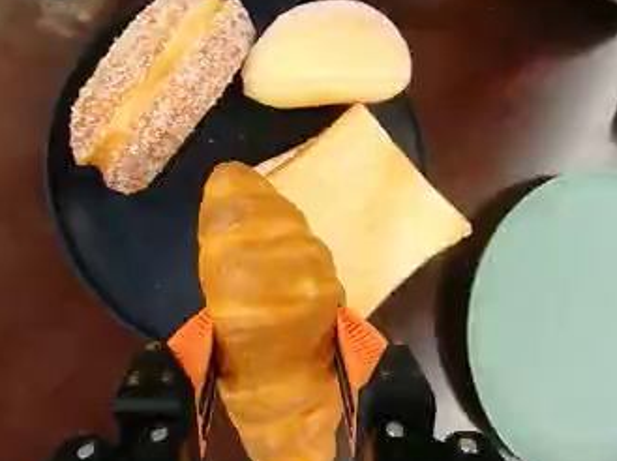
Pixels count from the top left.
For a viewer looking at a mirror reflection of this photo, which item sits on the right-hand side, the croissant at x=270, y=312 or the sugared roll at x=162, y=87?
the sugared roll
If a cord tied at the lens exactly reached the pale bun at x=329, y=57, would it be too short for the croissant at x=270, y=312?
no
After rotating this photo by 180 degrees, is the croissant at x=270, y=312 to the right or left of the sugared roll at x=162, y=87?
left
